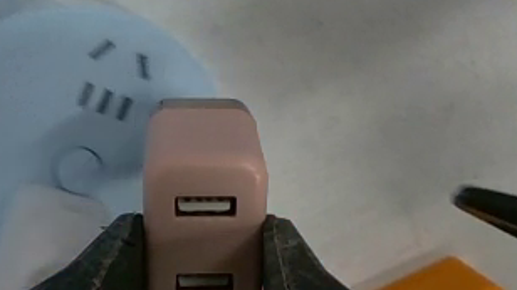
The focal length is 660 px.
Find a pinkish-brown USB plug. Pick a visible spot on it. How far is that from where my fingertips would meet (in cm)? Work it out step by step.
Where the fingertips would meet: pixel (207, 233), depth ~ 14.9 cm
Pinkish-brown USB plug: pixel (203, 170), depth ~ 13.3 cm
Ahead = object depth - fingertip depth = 13.3 - 14.9 = -1.6 cm
Right of the fingertips ~ 0.0 cm
Down from the fingertips ~ -1.4 cm
Straight-line distance = sqrt(ahead**2 + right**2 + down**2) = sqrt((-1.6)**2 + 0.0**2 + (-1.4)**2) = 2.1 cm
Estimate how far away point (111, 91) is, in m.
0.20
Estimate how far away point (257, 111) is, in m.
0.25
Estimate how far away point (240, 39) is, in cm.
24.2
